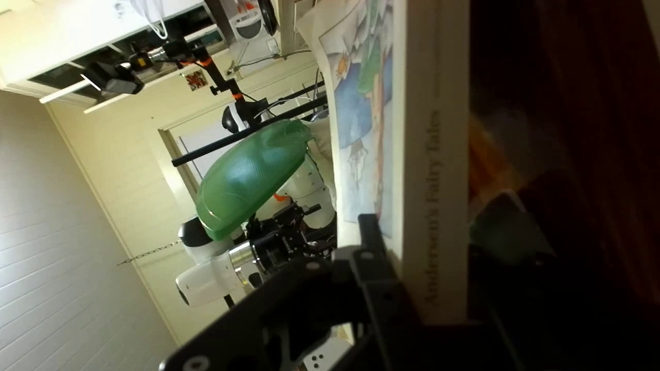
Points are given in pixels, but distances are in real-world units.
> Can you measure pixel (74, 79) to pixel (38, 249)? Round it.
1.1 metres.
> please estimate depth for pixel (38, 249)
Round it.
2.2 metres.
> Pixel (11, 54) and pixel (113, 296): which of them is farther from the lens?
Pixel (113, 296).
